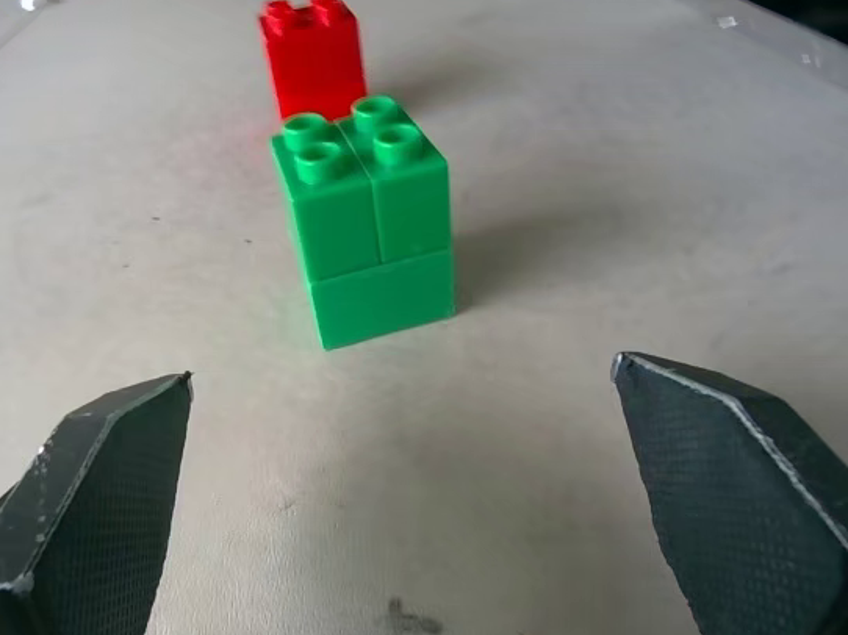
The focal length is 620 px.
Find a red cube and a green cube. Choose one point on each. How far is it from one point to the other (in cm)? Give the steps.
Red cube: at (312, 55), depth ≈ 20.6 cm
Green cube: at (370, 227), depth ≈ 13.5 cm
Gap in the image plane ≈ 7.5 cm
Depth gap = 20.6 - 13.5 = 7.1 cm
Total distance = √(gap in the image plane² + depth gap²) = √(7.5² + 7.1²) = 10.3 cm
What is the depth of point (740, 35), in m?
0.228
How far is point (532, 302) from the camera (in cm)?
15.4
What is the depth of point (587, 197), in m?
0.178
